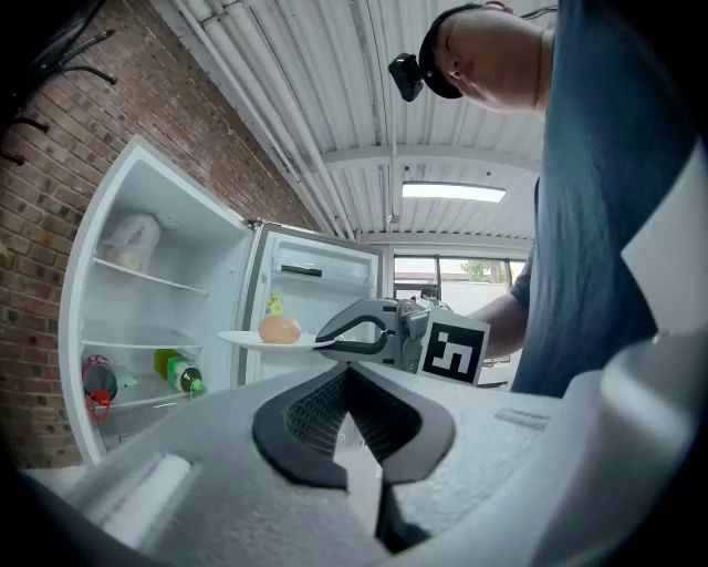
What's the z-distance of the spot at pixel (302, 185) from the camera? [mm] 1676 millimetres.
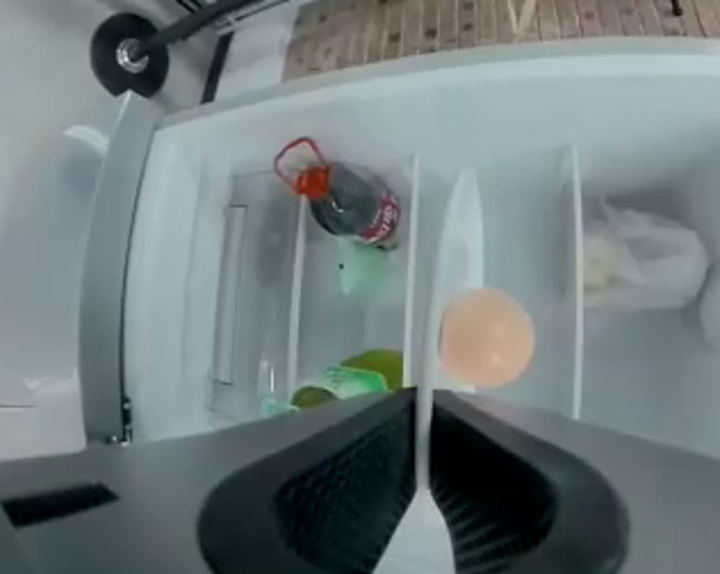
What's the z-distance of the spot at pixel (377, 167) from the camera? [mm] 481 millimetres.
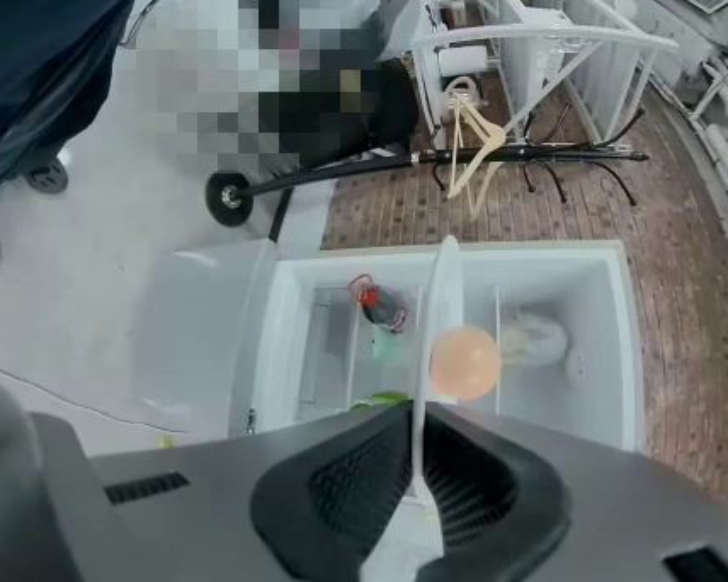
What's the z-distance of the spot at pixel (570, 126) from the camera? [mm] 951 millimetres.
